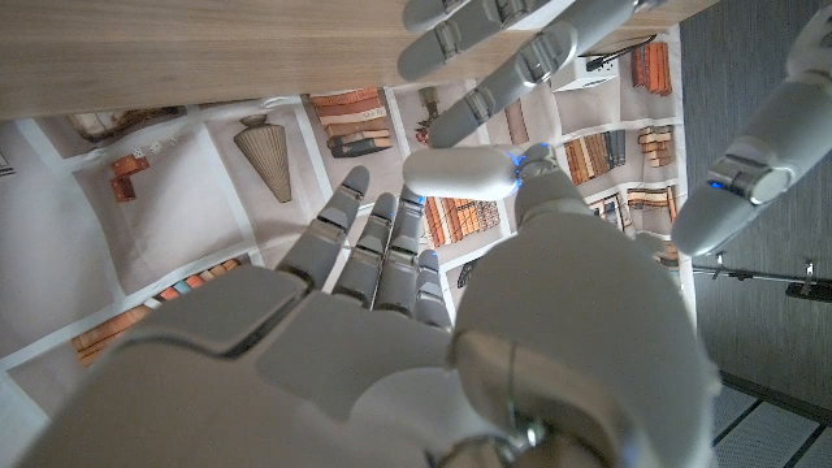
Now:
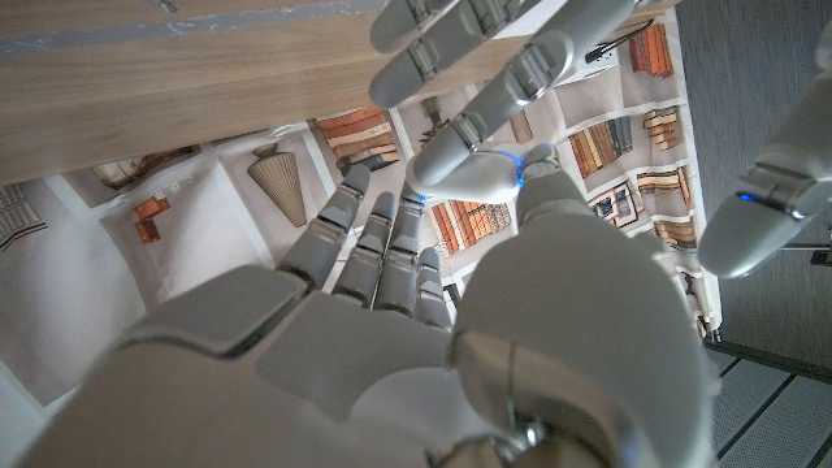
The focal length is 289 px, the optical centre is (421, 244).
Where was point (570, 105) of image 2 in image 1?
[567, 113]
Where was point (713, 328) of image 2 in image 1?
hidden
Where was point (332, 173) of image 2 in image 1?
[321, 152]
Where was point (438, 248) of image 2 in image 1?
[424, 240]
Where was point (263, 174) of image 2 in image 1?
[250, 145]
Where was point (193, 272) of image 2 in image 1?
[168, 237]
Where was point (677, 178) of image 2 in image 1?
[666, 197]
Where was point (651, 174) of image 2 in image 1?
[642, 190]
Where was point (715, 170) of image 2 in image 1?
hidden
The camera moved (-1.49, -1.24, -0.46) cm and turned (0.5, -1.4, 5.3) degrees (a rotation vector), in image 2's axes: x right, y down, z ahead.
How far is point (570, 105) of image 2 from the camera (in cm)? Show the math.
Match in image 1: (567, 113)
Lens distortion: small, but non-square pixels can throw off triangulation
Estimated depth ≈ 71.8 cm
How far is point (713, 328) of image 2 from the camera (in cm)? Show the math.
Match in image 1: hidden, so can't triangulate
Estimated depth ≈ 87.3 cm
